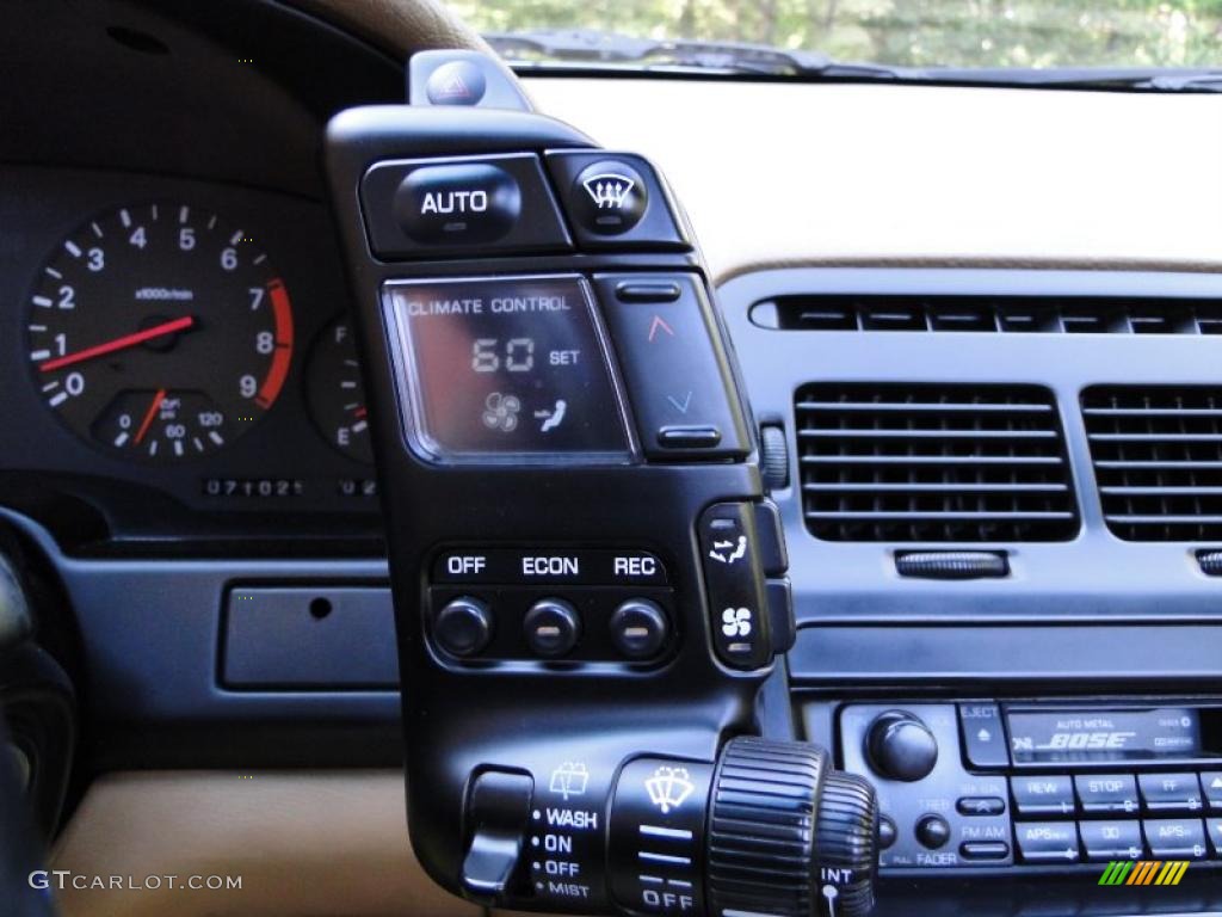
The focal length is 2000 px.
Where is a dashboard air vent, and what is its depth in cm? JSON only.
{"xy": [932, 465], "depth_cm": 75.4}
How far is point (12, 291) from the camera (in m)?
0.826
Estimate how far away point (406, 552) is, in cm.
64.5
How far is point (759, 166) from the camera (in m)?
0.801
